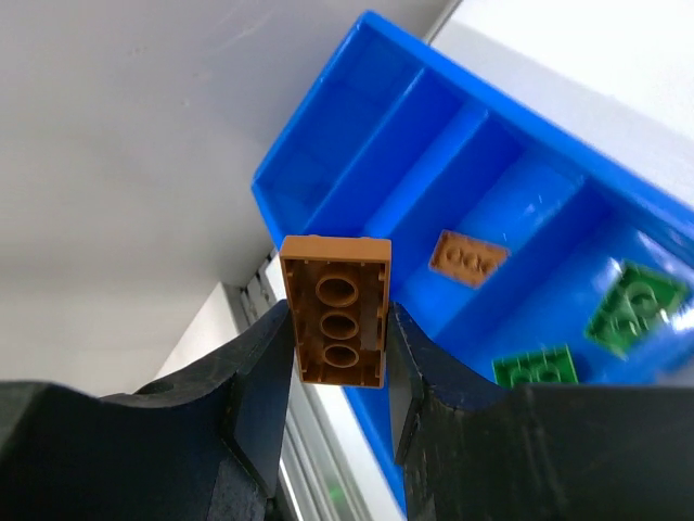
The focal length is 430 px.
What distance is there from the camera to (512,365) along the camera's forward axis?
26.1 centimetres

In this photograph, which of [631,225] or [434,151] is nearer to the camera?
[631,225]

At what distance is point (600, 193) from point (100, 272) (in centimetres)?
51.5

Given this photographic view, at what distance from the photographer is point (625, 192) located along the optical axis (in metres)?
0.187

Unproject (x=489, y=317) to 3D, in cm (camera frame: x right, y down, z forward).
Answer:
(8.6, 3.9, 27.4)

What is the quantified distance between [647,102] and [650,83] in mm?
14

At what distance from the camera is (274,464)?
0.110m

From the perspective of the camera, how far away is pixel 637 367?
169mm

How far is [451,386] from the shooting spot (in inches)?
2.99

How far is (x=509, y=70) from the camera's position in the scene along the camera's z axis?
0.349 meters

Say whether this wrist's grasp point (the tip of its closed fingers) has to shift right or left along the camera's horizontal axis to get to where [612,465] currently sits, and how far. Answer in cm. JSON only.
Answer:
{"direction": "right", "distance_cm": 2.4}

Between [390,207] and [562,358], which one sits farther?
[390,207]

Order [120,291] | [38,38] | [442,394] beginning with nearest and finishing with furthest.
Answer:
[442,394] < [38,38] < [120,291]

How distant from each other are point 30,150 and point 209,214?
180 millimetres

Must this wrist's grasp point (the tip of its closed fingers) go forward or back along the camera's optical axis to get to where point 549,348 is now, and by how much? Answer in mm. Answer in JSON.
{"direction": "forward", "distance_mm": 116}

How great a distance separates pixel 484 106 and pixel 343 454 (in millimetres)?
300

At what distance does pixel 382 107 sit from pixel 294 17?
12.1 centimetres

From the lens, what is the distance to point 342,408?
383 millimetres

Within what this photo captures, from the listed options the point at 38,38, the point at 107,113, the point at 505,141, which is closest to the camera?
the point at 505,141

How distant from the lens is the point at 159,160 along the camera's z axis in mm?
444

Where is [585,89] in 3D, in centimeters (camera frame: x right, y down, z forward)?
(16.2, -11.9, 29.9)

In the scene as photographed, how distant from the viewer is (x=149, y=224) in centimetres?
48.5

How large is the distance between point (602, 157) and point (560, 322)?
0.364ft

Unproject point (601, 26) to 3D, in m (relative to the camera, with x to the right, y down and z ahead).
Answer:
(0.176, -0.166, 0.303)

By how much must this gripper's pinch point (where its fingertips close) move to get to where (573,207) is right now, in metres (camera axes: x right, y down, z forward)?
(0.126, -0.047, 0.086)

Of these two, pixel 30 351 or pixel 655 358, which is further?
pixel 30 351

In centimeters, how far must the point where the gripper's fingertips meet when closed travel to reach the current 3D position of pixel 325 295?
1.9
